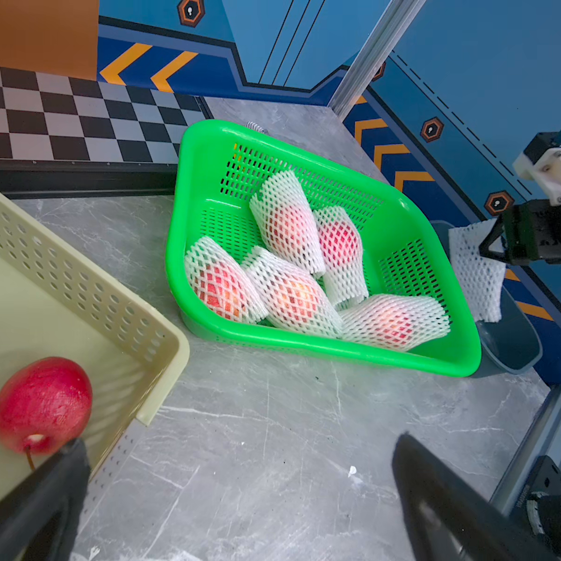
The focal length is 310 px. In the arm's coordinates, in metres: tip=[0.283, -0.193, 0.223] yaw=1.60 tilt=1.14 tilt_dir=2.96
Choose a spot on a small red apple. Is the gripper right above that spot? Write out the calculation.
Small red apple: at (42, 404)
Where the gripper would land: (138, 493)
Gap right in the picture ≈ -0.078 m
Gap up in the picture ≈ 0.042 m
Picture right, in the arm's axes = (cos(yaw), sin(yaw)) = (cos(1.60), sin(1.60)) = (-0.029, 1.000)
Picture up, in the arm's axes = (-sin(yaw), cos(yaw)) = (-1.000, -0.029)
Move = gap right × picture right + gap up × picture up = -0.078 × (-0.029, 1.000) + 0.042 × (-1.000, -0.029) = (-0.040, -0.079) m
Goal = tip + move = (0.283, -0.193) + (-0.040, -0.079) = (0.243, -0.272) m
Length of the move = √((-0.040)² + (-0.079)²) = 0.089 m
Lined up (within 0.02 m)? 0.089 ≥ 0.02, so no
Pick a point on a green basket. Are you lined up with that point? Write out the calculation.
Green basket: at (229, 158)
Where the gripper would land: (138, 493)
Gap right in the picture ≈ 0.041 m
Gap up in the picture ≈ 0.338 m
Picture right, in the arm's axes = (cos(yaw), sin(yaw)) = (cos(1.60), sin(1.60)) = (-0.029, 1.000)
Picture up, in the arm's axes = (-sin(yaw), cos(yaw)) = (-1.000, -0.029)
Move = gap right × picture right + gap up × picture up = 0.041 × (-0.029, 1.000) + 0.338 × (-1.000, -0.029) = (-0.339, 0.031) m
Goal = tip + move = (0.283, -0.193) + (-0.339, 0.031) = (-0.056, -0.162) m
Length of the move = √((-0.339)² + 0.031²) = 0.340 m
Lined up (within 0.02 m)? 0.340 ≥ 0.02, so no
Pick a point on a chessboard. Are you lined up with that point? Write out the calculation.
Chessboard: at (48, 135)
Where the gripper would land: (138, 493)
Gap right in the picture ≈ -0.158 m
Gap up in the picture ≈ 0.305 m
Picture right, in the arm's axes = (cos(yaw), sin(yaw)) = (cos(1.60), sin(1.60)) = (-0.029, 1.000)
Picture up, in the arm's axes = (-sin(yaw), cos(yaw)) = (-1.000, -0.029)
Move = gap right × picture right + gap up × picture up = -0.158 × (-0.029, 1.000) + 0.305 × (-1.000, -0.029) = (-0.300, -0.167) m
Goal = tip + move = (0.283, -0.193) + (-0.300, -0.167) = (-0.017, -0.360) m
Length of the move = √((-0.300)² + (-0.167)²) = 0.343 m
Lined up (within 0.02 m)? 0.343 ≥ 0.02, so no
